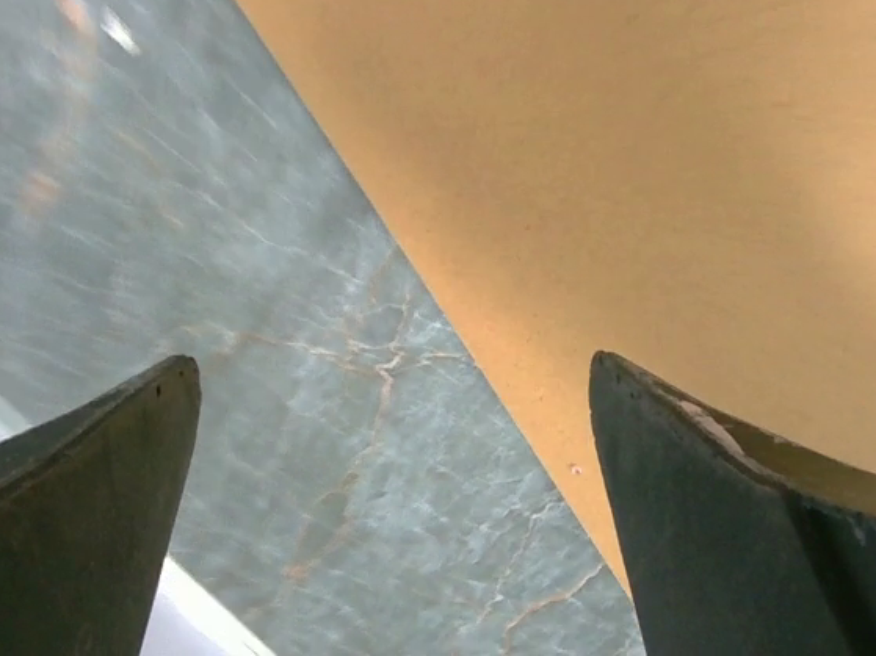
Prompt: how far is the brown board at (696, 108) off the gripper centerline, left or right, in inches? Number only. Count right as positive.
Response: +3.8

Prompt: Suppose you drive the end effector forward by 2.5 inches. Would you still come up short of the brown board at (696, 108)? Write 1 for yes and 0 for no.
Response: 1

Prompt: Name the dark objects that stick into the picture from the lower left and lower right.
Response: gripper fingers

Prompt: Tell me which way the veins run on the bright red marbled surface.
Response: The marbled surface is grey, not red.

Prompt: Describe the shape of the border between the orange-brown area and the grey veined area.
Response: a straight diagonal line

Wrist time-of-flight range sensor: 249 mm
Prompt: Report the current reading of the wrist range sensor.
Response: 249 mm

